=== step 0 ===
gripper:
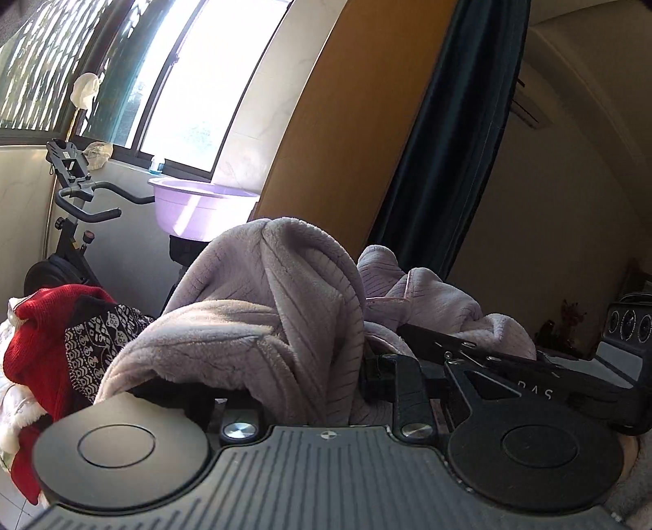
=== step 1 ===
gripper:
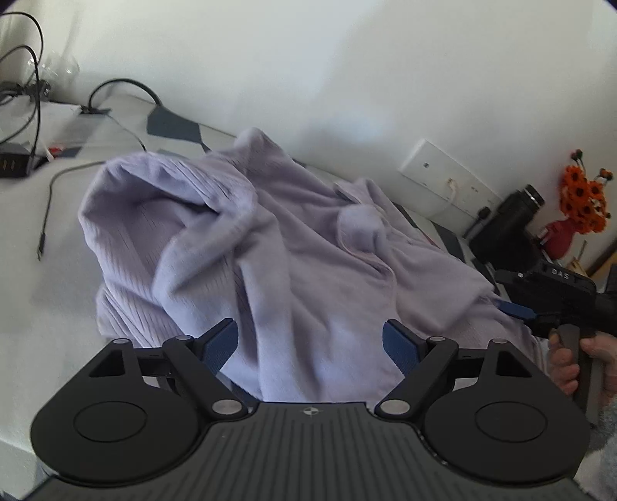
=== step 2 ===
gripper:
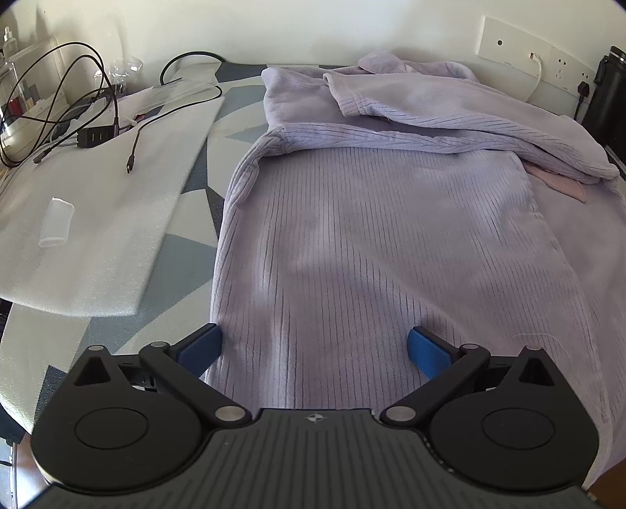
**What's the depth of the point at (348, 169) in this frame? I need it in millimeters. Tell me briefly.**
Close to 221 millimetres.

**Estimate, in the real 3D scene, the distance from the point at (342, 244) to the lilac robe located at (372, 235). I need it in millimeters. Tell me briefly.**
About 23 millimetres, straight-line.

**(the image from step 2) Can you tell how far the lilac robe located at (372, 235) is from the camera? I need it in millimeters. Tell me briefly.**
Depth: 183 millimetres.

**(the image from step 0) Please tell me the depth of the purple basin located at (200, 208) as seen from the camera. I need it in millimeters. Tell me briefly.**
854 millimetres or so.

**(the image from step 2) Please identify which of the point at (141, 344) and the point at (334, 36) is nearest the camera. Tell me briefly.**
The point at (141, 344) is closest.

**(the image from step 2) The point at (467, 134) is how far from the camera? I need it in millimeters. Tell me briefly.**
It's roughly 233 millimetres from the lens.

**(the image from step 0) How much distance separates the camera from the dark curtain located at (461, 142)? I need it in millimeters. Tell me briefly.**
I'd say 658 millimetres.

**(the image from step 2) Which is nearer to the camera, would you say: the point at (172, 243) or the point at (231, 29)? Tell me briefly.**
That's the point at (172, 243).

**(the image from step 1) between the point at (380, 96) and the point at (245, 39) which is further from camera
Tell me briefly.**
I think the point at (380, 96).

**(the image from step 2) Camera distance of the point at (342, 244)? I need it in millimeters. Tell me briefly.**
About 175 millimetres from the camera.

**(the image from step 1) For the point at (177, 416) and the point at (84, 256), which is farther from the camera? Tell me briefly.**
The point at (84, 256), I'd say.

